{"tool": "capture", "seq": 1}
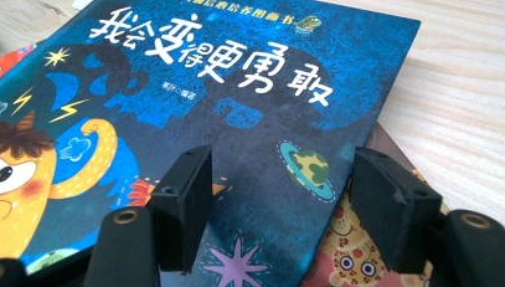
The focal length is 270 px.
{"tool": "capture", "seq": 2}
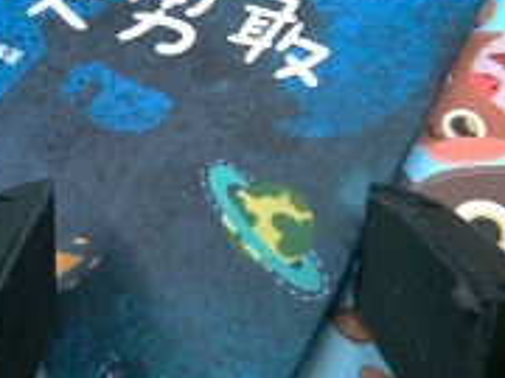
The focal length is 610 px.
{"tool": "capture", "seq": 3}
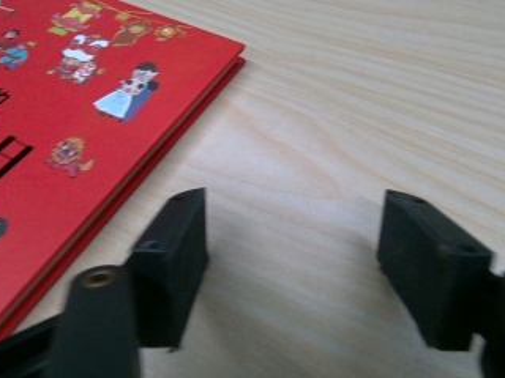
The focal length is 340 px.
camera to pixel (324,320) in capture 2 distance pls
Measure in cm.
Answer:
9.1
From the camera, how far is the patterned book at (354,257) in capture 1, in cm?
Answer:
9.6
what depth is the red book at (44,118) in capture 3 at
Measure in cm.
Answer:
12.5
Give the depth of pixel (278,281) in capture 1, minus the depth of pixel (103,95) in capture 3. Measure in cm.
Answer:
-5.3
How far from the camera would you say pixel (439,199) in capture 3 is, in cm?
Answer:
11.8
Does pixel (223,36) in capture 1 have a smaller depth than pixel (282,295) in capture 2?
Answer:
No.
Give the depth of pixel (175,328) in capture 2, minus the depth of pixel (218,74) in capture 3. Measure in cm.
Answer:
-4.9
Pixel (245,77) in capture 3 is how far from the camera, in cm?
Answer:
15.1
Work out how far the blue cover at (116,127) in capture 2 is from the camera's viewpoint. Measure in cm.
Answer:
10.6
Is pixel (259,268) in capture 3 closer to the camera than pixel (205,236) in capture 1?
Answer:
No.
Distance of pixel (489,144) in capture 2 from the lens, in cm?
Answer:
12.7
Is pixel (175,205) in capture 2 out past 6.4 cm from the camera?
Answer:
Yes.
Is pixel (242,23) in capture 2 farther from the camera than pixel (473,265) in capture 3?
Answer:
Yes.
